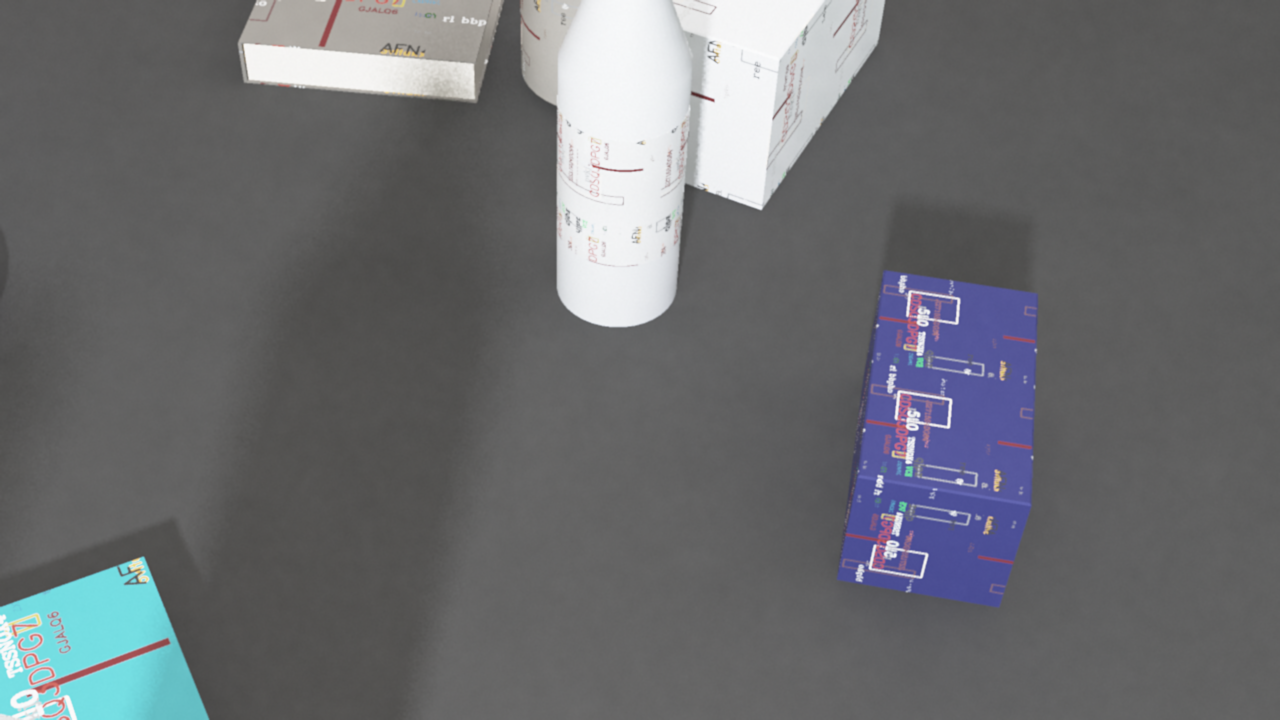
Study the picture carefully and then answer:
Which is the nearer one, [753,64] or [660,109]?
[660,109]

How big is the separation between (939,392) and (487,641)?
0.705ft

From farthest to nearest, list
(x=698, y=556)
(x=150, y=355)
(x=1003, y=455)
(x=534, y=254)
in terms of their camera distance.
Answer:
(x=534, y=254), (x=150, y=355), (x=698, y=556), (x=1003, y=455)

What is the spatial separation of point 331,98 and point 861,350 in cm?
33.6

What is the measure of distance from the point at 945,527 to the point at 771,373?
0.492ft

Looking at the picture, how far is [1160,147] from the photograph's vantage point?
0.950 meters

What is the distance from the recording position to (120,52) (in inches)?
38.35

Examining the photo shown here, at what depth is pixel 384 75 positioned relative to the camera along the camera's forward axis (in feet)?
3.113

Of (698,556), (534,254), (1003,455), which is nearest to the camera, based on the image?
(1003,455)

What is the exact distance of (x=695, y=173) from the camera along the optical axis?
90.3cm

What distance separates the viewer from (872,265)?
873 mm

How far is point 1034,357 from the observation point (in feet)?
2.404

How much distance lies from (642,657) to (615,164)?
21.8 cm

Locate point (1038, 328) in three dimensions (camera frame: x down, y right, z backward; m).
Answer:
(-0.016, 0.197, -0.845)

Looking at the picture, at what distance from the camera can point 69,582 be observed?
0.716m

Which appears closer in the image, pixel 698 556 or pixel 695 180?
pixel 698 556

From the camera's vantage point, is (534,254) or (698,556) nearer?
(698,556)

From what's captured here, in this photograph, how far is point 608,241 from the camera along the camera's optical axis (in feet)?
2.608

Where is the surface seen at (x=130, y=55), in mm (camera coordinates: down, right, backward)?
(-173, -290, -973)

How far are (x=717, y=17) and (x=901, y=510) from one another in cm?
29.0

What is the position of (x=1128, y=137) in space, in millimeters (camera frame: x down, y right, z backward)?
(-124, 273, -955)

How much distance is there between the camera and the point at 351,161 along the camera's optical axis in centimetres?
91.5

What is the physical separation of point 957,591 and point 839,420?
0.362 ft
